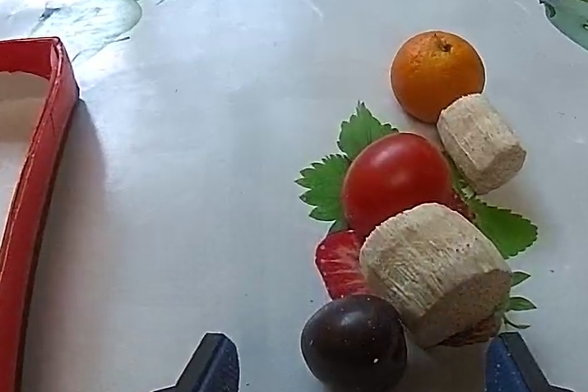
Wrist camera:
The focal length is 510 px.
On which side should I place a label so it sits over the red-rimmed tray near (25, 199), left or right? -> left
If this photo were flipped upside down, would the red tomato near (396, 182) appear below the orange near (437, 76)? -> no
If the dark glossy plum and the orange near (437, 76) were lined up directly in front of the lens without changing how far each is from it, which would be at least partly hidden, the orange near (437, 76) or the dark glossy plum? -> the orange
Is the right half of the image free of the red tomato near (396, 182)? -> no
